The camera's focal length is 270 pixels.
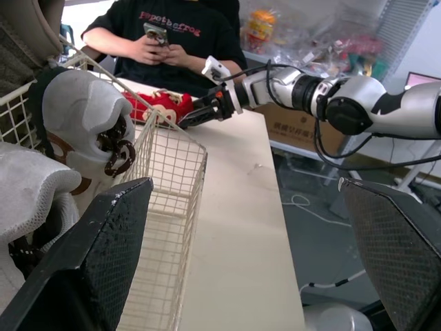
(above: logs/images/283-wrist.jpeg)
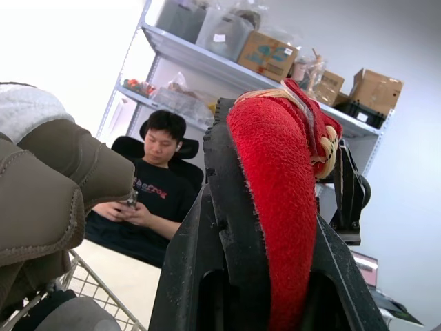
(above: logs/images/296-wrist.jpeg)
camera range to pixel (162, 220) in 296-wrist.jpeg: 102.4 cm.
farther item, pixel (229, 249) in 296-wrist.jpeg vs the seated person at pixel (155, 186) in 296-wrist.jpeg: The seated person at pixel (155, 186) in 296-wrist.jpeg.
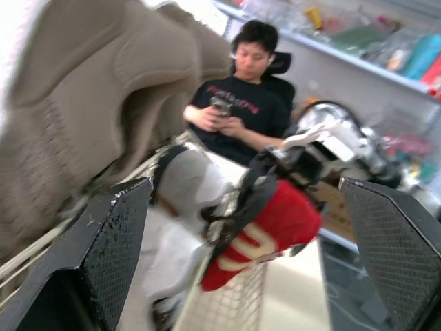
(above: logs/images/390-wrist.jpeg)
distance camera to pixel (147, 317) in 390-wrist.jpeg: 13.8 cm.
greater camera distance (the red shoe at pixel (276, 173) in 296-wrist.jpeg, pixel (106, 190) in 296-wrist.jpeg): Pixel (106, 190) in 296-wrist.jpeg.
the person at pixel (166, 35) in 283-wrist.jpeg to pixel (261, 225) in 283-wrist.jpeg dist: 75.4 cm.
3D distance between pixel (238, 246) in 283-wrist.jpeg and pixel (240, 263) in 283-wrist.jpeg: 2.5 cm.
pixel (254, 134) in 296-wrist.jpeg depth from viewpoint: 6.4 cm.
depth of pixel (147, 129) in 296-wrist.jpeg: 120.9 cm.
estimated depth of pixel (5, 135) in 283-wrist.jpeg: 18.0 cm.
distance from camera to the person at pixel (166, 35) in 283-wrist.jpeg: 89.2 cm.
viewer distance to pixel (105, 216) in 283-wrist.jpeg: 6.6 cm.
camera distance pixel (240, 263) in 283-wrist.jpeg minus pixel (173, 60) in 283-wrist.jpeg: -65.1 cm.
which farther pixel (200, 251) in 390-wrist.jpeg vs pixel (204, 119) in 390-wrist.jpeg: Pixel (204, 119) in 390-wrist.jpeg.
